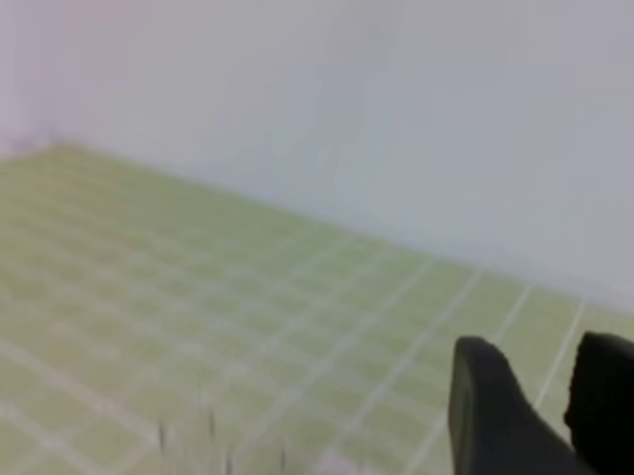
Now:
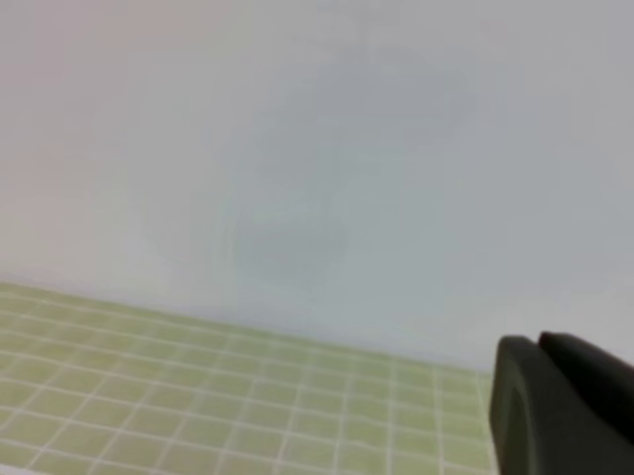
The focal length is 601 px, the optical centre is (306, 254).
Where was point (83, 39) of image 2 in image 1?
out of view
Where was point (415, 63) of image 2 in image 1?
out of view
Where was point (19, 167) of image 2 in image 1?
[397, 125]
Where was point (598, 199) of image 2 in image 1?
out of view
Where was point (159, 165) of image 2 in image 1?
[604, 121]
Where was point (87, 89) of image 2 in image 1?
[511, 15]
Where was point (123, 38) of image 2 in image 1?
out of view
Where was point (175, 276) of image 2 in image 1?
[605, 283]
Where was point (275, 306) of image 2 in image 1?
out of view
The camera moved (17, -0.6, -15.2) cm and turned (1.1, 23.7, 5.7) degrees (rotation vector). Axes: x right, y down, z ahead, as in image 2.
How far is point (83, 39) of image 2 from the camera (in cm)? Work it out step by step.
Same point in image 1: out of view, so can't triangulate
Depth by eye ~ 62.7 cm
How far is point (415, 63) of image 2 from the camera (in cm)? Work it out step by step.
Same point in image 1: out of view, so can't triangulate
Depth by eye ~ 56.0 cm
